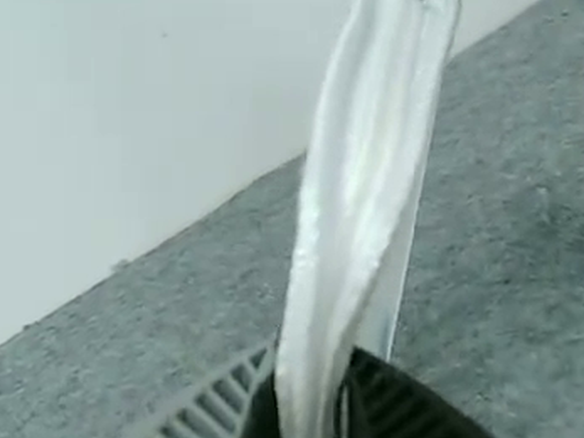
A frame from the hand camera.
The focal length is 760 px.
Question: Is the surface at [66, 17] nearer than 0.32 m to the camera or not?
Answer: no

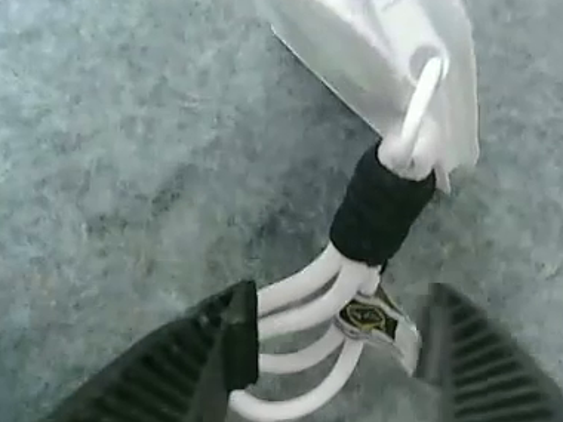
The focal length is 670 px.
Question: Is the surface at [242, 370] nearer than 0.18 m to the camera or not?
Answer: yes

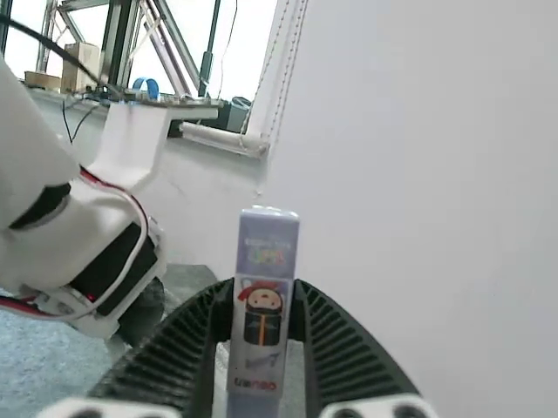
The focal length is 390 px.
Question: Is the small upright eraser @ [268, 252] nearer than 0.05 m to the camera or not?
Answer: no

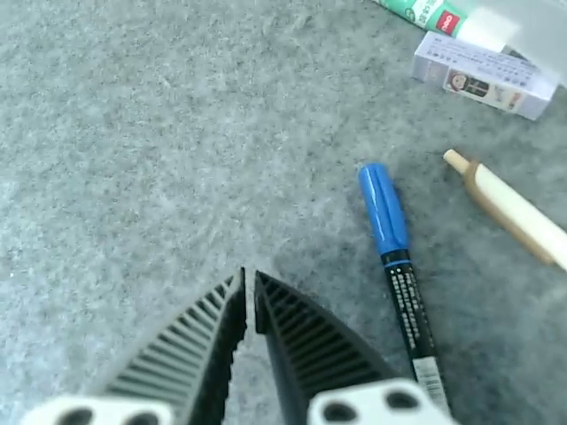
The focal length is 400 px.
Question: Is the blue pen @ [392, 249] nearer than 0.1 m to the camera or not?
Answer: no

